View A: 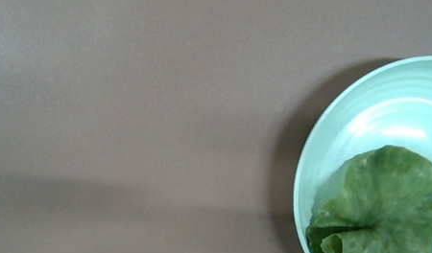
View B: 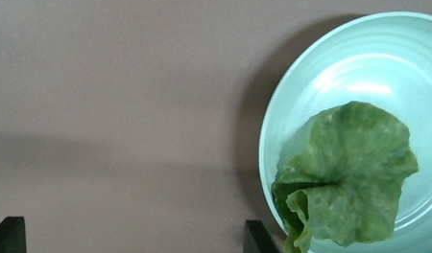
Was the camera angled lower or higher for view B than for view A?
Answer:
lower
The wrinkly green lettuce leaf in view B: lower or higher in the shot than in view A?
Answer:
higher
